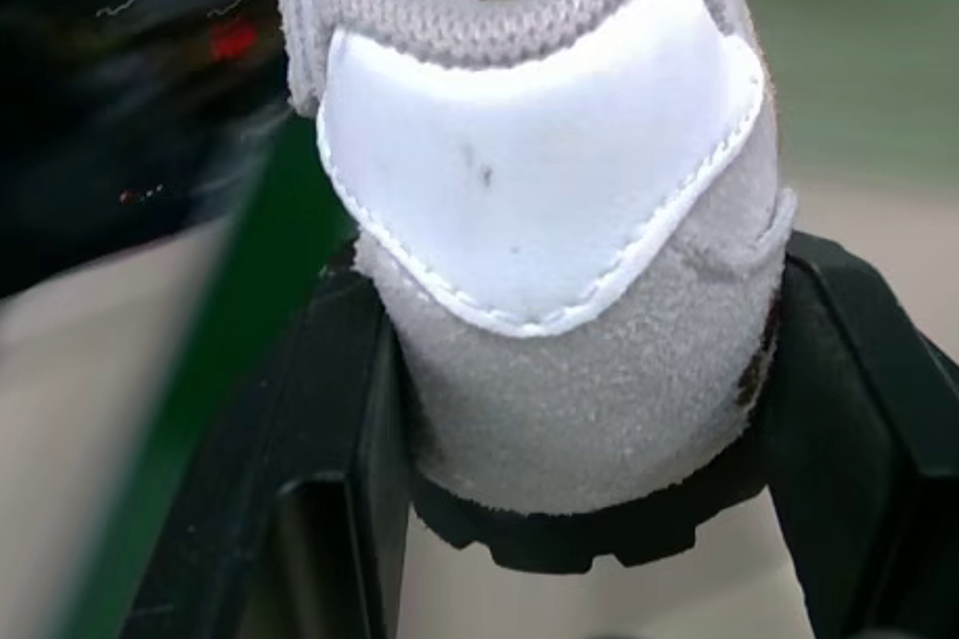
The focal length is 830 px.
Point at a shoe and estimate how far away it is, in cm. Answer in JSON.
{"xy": [530, 206], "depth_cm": 6.4}
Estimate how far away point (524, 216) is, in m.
0.065
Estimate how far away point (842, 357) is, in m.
0.068
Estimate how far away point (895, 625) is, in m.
0.068
